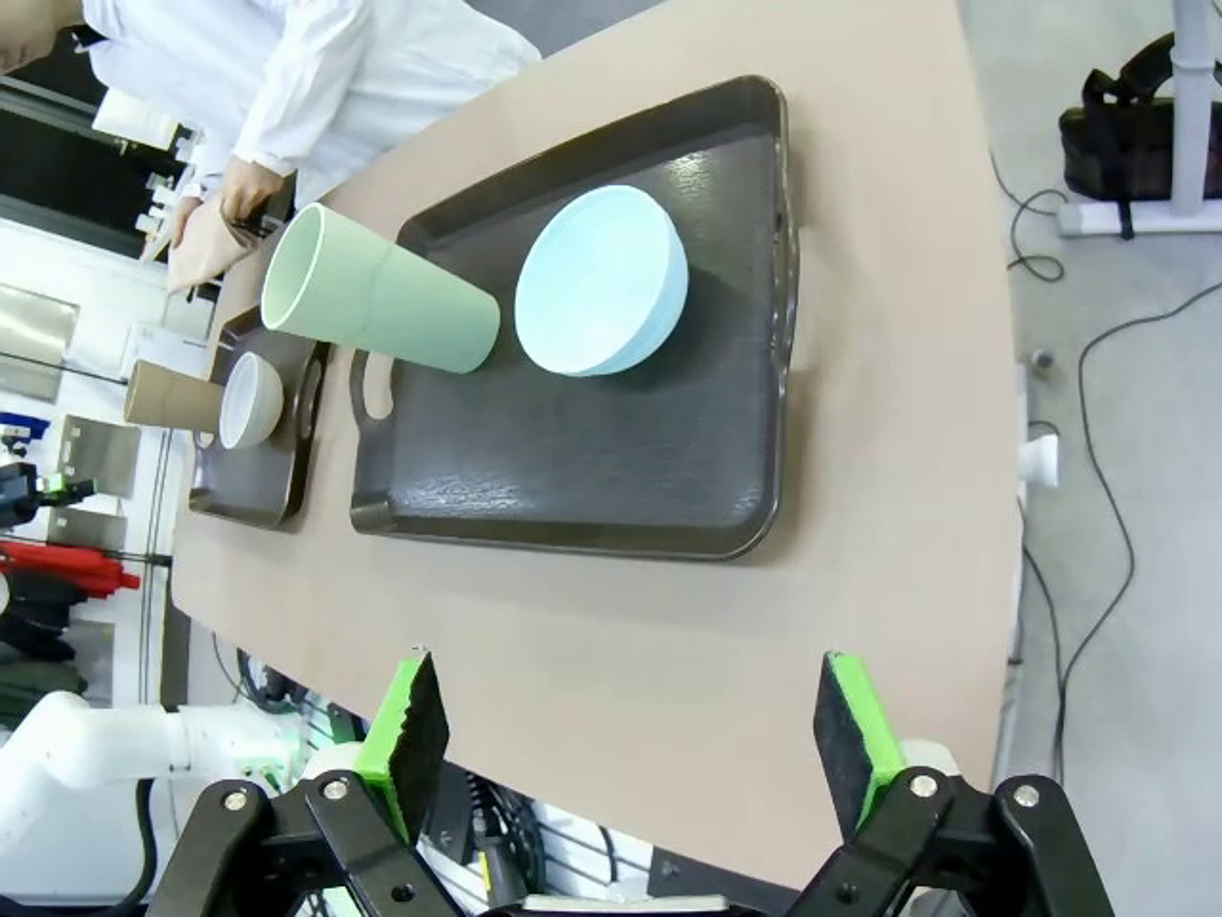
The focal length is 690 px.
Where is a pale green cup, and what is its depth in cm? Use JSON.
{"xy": [340, 285], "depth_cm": 39.6}
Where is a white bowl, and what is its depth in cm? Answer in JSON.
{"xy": [252, 405], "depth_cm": 68.2}
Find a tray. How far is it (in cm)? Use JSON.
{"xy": [652, 459], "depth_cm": 39.7}
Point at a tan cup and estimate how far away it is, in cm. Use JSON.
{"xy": [163, 396], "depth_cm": 77.0}
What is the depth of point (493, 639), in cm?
46.3
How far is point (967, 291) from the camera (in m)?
0.30
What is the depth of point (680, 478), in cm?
38.2
